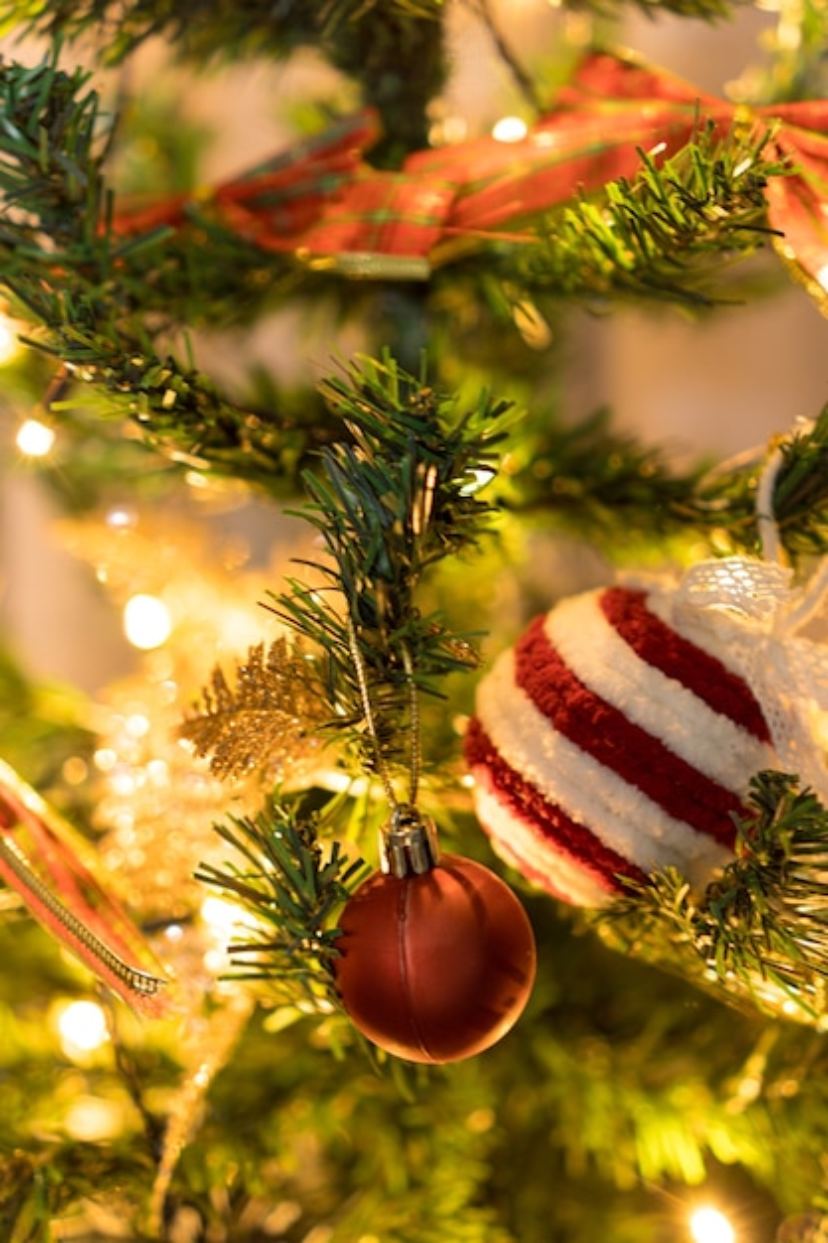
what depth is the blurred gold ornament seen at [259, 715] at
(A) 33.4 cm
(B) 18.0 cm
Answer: A
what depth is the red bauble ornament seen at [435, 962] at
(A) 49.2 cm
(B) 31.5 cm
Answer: B
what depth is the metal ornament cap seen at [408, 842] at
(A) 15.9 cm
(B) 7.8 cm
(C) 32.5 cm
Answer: C
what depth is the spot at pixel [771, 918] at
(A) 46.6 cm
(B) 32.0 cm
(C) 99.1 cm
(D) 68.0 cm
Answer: B
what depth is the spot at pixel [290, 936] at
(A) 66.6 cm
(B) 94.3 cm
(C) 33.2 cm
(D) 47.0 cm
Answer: C
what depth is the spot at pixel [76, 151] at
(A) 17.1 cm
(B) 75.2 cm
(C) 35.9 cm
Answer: C
